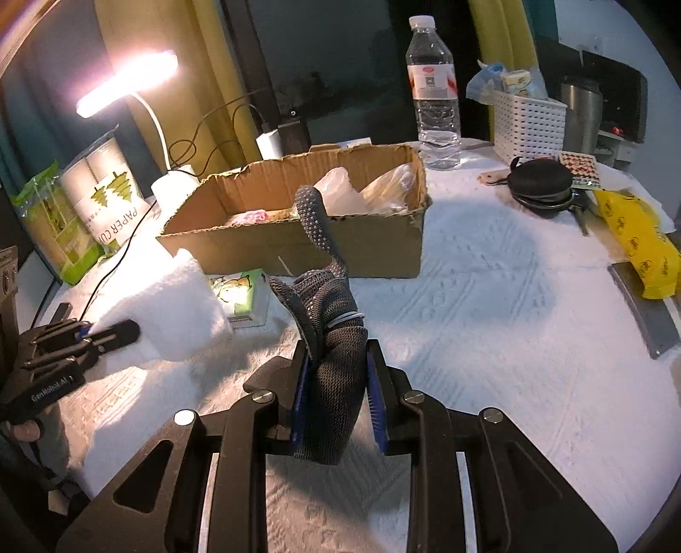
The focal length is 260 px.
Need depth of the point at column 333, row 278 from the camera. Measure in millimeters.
About 135 mm.
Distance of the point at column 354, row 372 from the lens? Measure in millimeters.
About 101 mm.
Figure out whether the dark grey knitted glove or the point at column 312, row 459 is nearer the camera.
The point at column 312, row 459.
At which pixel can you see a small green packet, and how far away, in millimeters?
column 241, row 295, 191 mm
